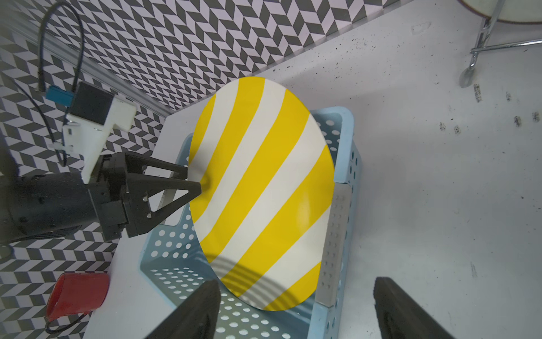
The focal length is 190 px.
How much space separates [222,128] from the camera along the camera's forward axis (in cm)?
23.2

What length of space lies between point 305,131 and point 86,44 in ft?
2.17

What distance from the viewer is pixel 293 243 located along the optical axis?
19.4 cm

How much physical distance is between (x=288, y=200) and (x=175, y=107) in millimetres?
650

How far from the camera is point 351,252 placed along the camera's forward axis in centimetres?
20.3

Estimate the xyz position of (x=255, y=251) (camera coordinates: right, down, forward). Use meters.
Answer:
(-0.029, 0.084, 0.222)

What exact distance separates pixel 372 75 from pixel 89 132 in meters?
0.34

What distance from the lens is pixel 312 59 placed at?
0.34 m

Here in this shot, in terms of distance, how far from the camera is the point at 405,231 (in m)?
0.18

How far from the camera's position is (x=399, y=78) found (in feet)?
0.78

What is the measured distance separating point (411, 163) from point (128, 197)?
0.979 ft

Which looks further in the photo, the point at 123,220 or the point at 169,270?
the point at 169,270

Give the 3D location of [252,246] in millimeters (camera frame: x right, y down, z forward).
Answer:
(-32, 79, 224)

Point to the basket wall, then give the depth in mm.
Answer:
(342, 146), 152 mm

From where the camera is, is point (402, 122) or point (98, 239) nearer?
point (402, 122)

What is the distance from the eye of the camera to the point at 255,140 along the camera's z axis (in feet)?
0.67

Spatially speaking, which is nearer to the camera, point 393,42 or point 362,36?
point 393,42

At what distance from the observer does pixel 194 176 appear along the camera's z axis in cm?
27.4
